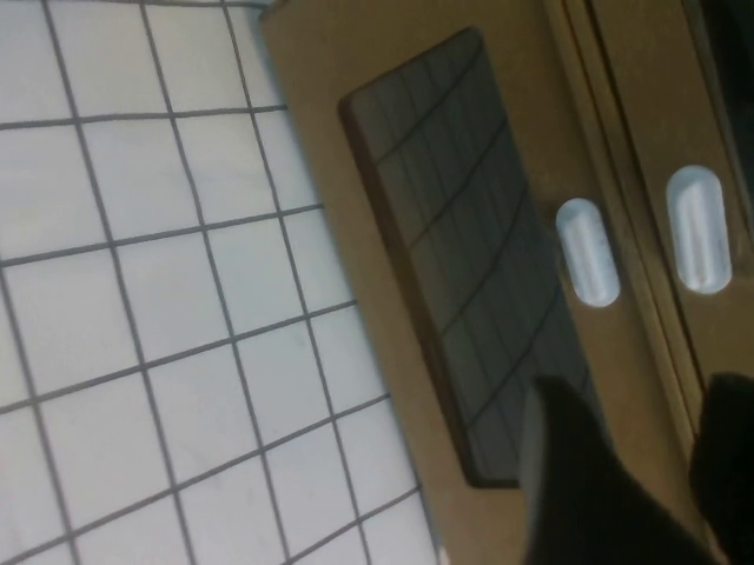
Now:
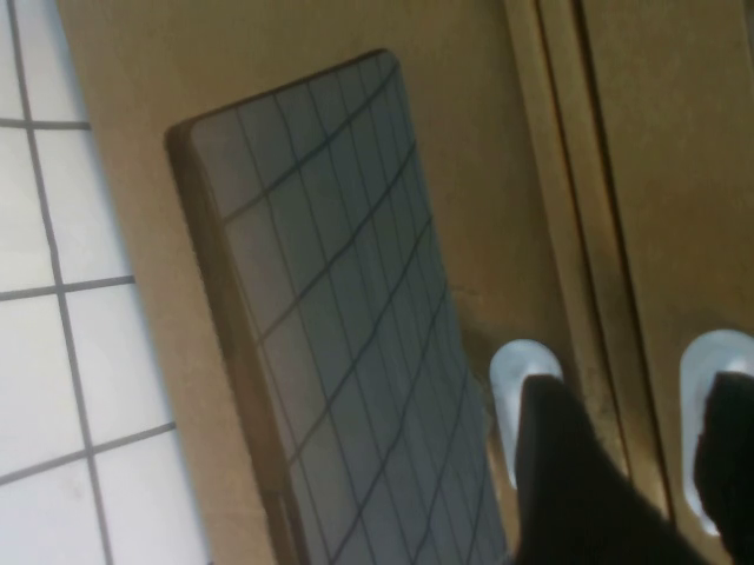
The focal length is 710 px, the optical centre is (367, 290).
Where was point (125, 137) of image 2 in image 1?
[311, 109]
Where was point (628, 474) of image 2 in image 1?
[644, 269]
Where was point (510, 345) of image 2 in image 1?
[566, 203]
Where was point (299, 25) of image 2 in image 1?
[418, 20]
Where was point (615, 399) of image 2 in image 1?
[632, 224]
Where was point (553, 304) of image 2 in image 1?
[590, 171]
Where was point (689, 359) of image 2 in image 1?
[670, 189]
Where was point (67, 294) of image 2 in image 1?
[284, 218]
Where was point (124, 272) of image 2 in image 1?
[316, 201]
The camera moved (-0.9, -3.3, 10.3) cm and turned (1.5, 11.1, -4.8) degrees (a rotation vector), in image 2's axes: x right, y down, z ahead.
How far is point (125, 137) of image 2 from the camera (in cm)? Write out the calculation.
Match in image 1: (311, 109)
Lens distortion: small
Corrected for the turn = (311, 109) rotated by (-1.5, -11.1, 4.8) degrees = (185, 113)
Parallax in x = 185 − 125 = 60 px
Pixels from centre = 185 − 367 = -182 px
Depth = (focal length × move right − pixels from centre × move ahead) / parallax = (710 × (-0.9) − (-182) × 10.3) / 60 = (-639 − (-1874.6)) / 60 = 1235.6 / 60 = 20.6 cm
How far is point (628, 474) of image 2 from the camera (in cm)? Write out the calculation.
Match in image 1: (644, 269)
Lens distortion: small
Corrected for the turn = (644, 269) rotated by (-1.5, -11.1, 4.8) degrees = (495, 305)
Parallax in y = 305 − 474 = -169 px
Pixels from centre = 305 − 290 = 15 px
Depth = (focal length × move down − pixels from centre × move ahead) / parallax = (710 × (-3.3) − 15 × 10.3) / (-169) = (-2343 − 154.5) / (-169) = -2497.5 / (-169) = 14.8 cm
